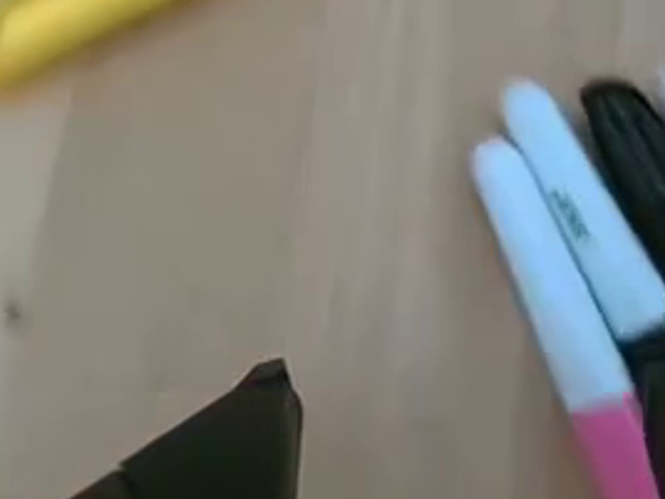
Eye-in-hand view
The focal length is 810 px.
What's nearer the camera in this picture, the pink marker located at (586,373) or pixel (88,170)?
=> the pink marker located at (586,373)
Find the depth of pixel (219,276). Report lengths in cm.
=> around 15.0 centimetres
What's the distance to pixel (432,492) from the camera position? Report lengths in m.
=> around 0.140 metres
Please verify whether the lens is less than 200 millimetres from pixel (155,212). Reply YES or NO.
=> YES
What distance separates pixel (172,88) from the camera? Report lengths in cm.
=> around 15.9 centimetres
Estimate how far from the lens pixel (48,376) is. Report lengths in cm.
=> around 14.8 centimetres
